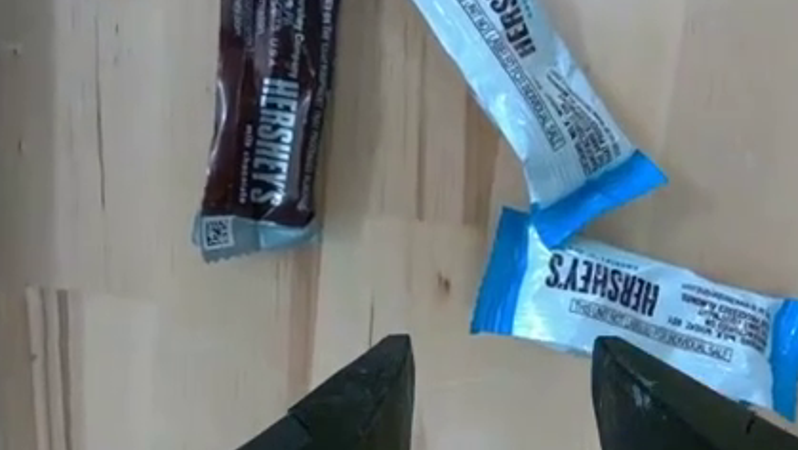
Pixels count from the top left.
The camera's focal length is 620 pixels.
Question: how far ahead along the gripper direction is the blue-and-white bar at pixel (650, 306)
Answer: roughly 0.05 metres

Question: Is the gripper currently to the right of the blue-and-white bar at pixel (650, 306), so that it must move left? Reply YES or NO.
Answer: NO

